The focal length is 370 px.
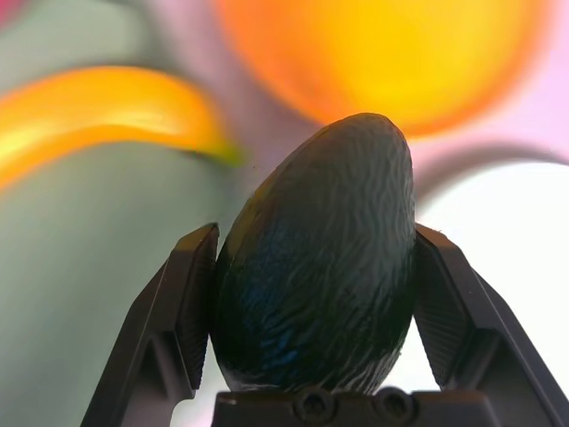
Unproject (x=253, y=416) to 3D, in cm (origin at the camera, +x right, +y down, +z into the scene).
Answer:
(-0.5, 3.5, 6.3)

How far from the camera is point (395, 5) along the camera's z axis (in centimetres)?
20.7

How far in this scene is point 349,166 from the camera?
9.9 cm

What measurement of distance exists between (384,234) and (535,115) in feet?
0.622

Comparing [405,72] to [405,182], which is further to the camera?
[405,72]

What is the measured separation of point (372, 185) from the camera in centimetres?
10.0

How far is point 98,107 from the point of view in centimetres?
17.3

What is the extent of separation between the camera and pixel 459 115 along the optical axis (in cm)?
21.5

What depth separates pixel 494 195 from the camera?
0.703ft

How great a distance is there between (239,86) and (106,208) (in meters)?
0.097

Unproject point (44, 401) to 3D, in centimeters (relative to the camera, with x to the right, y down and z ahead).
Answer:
(-12.4, 9.8, 18.5)

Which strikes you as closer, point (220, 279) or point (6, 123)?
point (220, 279)

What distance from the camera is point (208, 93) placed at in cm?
19.8

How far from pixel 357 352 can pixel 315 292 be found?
2.0cm

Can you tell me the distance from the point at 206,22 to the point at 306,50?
0.056 metres

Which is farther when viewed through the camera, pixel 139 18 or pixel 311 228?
pixel 139 18

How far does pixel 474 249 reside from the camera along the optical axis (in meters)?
0.216

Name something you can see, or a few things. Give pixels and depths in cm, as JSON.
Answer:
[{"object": "dark green avocado", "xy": [312, 269], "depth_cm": 9.0}]
